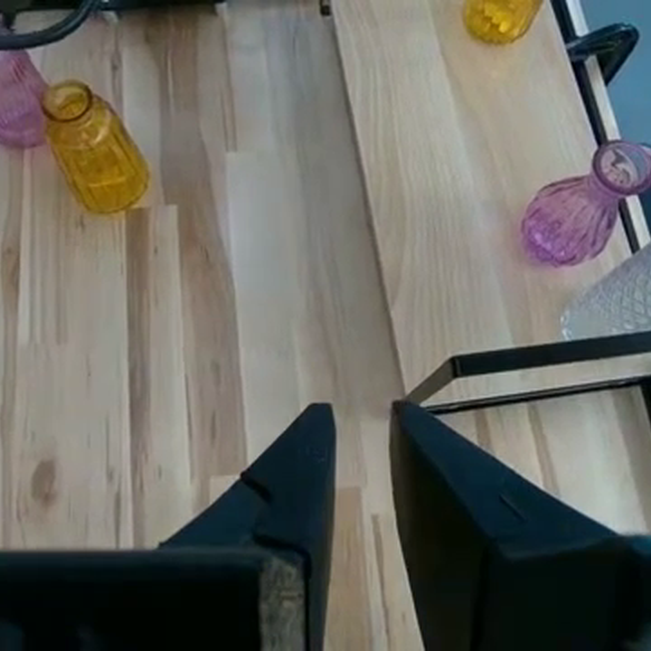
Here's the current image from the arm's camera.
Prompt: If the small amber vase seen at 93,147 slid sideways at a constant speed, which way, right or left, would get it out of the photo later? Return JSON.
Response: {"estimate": "right"}

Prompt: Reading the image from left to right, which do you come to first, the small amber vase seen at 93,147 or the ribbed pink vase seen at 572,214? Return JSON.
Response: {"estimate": "the small amber vase"}

